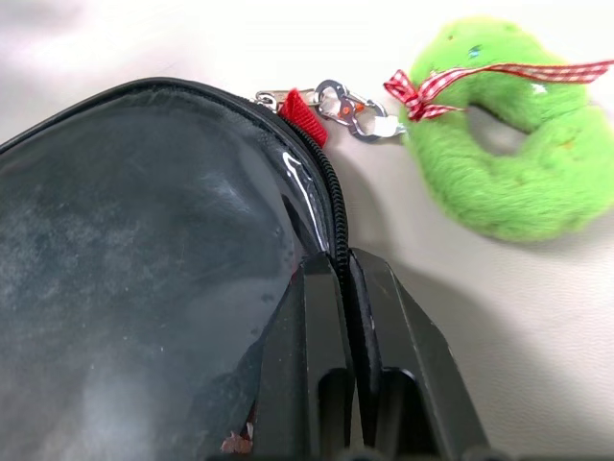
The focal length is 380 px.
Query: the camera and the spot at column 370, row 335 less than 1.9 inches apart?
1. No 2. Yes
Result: 1. No
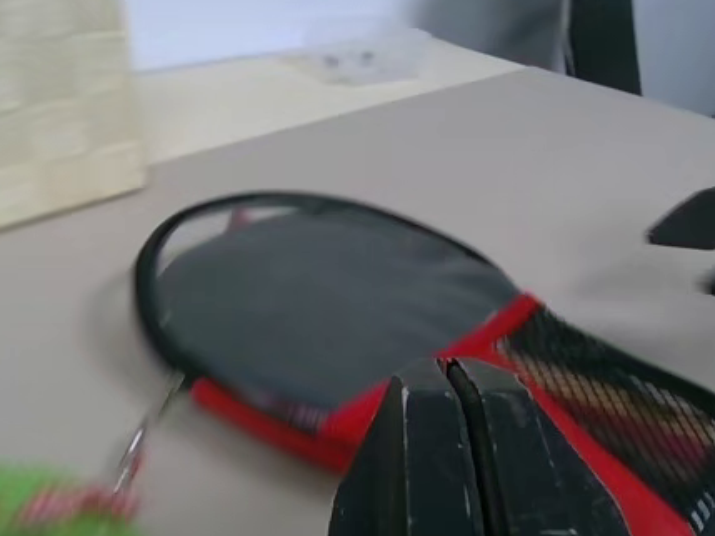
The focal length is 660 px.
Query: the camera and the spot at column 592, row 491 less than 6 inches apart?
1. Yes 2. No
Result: 1. Yes
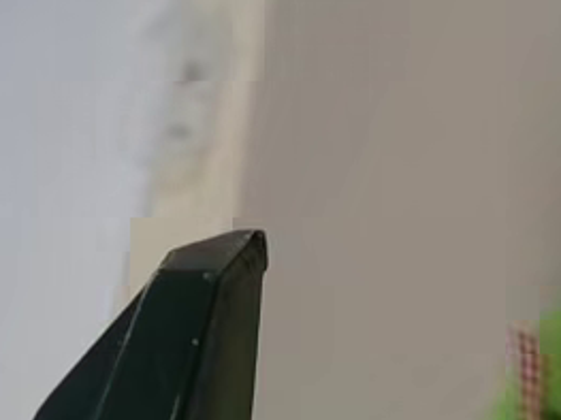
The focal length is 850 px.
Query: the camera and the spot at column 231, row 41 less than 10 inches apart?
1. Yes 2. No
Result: 2. No
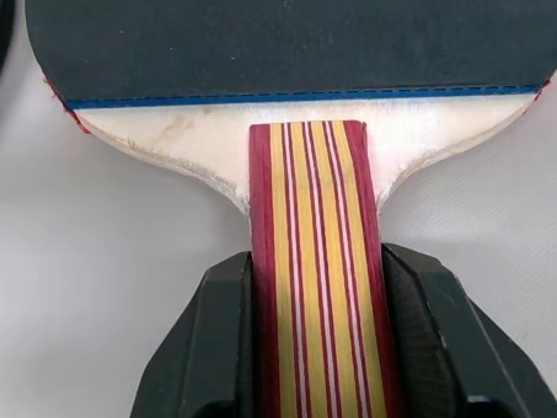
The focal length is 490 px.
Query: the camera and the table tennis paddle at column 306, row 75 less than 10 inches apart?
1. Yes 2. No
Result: 1. Yes
